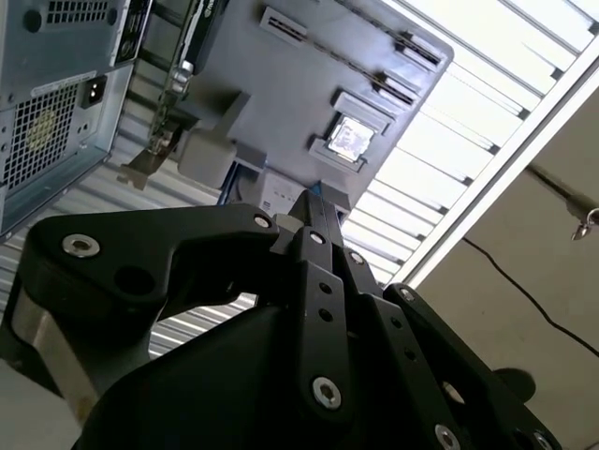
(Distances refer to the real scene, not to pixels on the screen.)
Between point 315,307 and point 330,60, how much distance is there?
0.937ft

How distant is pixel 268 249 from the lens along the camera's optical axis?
0.109 meters

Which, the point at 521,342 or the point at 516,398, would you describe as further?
the point at 521,342

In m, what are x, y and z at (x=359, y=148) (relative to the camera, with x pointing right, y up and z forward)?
(0.057, 0.071, 0.346)

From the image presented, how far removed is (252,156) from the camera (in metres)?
0.343

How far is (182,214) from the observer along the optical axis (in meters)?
0.095

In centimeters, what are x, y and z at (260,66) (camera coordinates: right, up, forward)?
(-3.3, 13.7, 32.0)

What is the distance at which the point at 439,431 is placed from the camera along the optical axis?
0.063m

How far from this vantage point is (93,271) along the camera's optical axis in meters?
0.065

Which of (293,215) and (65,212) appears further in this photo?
(65,212)

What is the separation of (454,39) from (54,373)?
35.6 centimetres

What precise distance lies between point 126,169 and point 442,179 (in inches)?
11.66

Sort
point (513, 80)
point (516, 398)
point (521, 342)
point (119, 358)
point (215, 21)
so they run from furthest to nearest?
point (521, 342) → point (513, 80) → point (215, 21) → point (516, 398) → point (119, 358)

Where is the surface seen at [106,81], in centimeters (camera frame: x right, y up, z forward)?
(-16.4, 12.2, 31.2)

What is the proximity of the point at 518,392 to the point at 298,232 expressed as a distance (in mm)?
2179

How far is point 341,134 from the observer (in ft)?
1.112

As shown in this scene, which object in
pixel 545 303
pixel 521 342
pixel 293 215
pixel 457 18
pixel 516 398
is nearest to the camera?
pixel 516 398

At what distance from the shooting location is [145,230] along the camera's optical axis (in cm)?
8.2

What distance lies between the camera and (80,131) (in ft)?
1.035

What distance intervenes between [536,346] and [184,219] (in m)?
2.000

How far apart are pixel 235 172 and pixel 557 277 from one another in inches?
61.76

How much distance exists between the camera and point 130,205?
40.3 centimetres

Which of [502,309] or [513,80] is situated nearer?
[513,80]
